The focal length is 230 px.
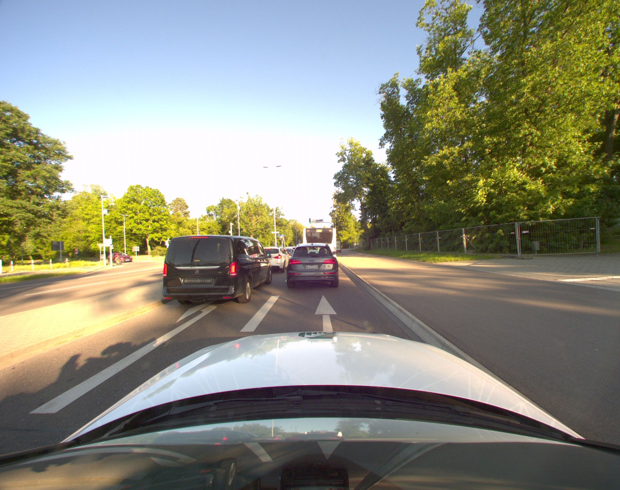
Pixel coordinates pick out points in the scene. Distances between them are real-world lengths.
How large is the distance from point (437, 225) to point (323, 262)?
19232mm

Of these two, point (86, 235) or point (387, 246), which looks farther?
point (86, 235)

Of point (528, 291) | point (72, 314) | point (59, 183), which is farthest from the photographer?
point (59, 183)

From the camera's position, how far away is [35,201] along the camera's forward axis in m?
25.2

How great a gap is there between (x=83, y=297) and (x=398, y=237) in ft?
107

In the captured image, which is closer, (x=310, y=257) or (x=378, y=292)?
(x=378, y=292)

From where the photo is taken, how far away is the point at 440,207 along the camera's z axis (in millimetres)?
18511

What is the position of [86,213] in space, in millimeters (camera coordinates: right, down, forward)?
(-65784, -8694, 66932)

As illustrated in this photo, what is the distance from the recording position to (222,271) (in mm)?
5559

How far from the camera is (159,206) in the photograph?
68856 mm

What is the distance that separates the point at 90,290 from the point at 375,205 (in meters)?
37.2

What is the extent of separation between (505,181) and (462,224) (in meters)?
3.72

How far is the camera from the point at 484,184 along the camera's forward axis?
1614 centimetres

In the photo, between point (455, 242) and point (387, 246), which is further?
point (387, 246)

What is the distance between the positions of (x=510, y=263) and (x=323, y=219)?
2772cm

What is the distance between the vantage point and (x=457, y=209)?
17.0m

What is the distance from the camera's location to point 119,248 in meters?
67.8

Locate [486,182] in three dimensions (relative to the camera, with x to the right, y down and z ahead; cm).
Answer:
(1259, -440, 1699)

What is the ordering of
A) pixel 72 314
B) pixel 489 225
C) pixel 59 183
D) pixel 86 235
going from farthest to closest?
pixel 86 235, pixel 59 183, pixel 489 225, pixel 72 314

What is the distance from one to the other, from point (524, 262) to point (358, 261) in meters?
9.61

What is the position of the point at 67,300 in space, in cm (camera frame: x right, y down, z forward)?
(-746, 170, 701)

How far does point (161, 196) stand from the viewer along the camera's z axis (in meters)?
68.8

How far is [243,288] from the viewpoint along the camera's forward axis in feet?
19.5
